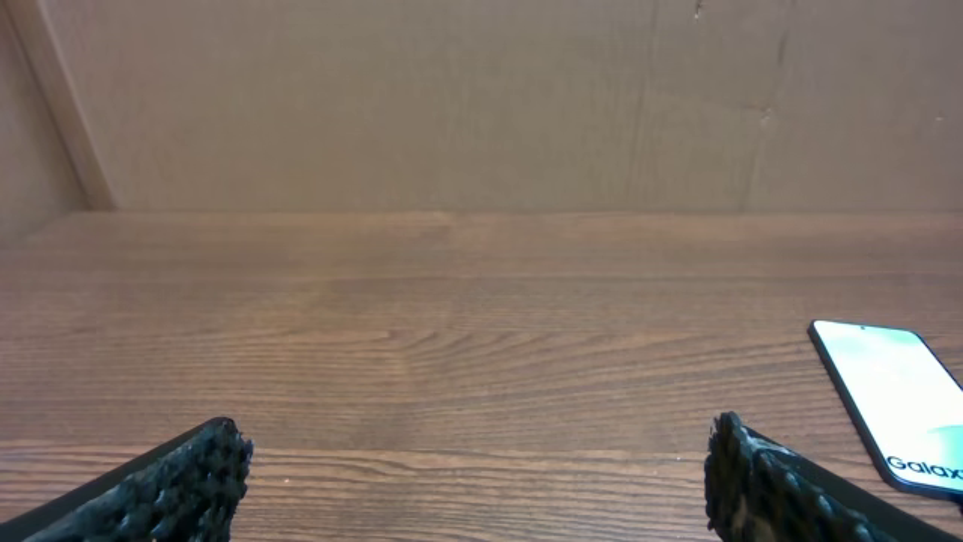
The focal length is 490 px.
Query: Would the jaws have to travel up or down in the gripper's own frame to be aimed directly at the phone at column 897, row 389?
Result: Down
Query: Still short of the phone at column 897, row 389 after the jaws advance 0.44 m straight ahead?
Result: No
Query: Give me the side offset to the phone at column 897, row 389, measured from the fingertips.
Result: Right 11 in
